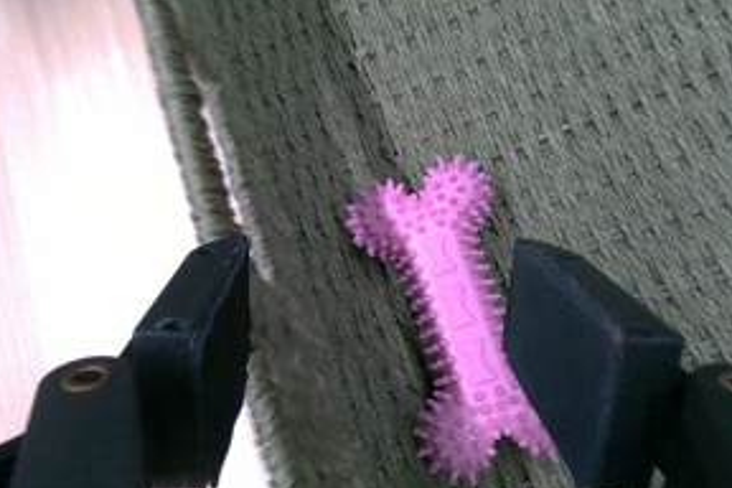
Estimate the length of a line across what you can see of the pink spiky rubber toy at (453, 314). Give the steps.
True size ≈ 9.4 cm
Edge pixels: (415, 193), (494, 442)
Size in the image = √((494 - 415)² + (442 - 193)²) = 261 px
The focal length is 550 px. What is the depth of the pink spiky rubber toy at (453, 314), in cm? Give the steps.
Distance = focal length × true size / size in the image = 550 × 9.4 / 261 = 19.8 cm
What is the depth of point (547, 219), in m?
0.231
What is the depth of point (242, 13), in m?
0.286
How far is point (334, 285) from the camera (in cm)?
24.2
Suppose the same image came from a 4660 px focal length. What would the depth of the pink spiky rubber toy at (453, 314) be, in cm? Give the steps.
Distance = focal length × true size / size in the image = 4660 × 9.4 / 261 = 167.8 cm
